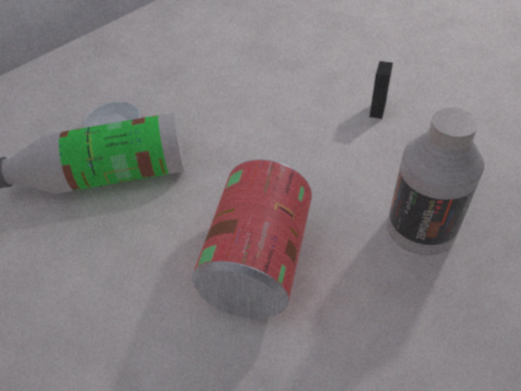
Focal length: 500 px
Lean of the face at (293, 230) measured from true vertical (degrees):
31 deg
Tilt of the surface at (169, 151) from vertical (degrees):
27 deg
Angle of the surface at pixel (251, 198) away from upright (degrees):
86 deg
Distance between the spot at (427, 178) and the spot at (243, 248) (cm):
14.1 centimeters
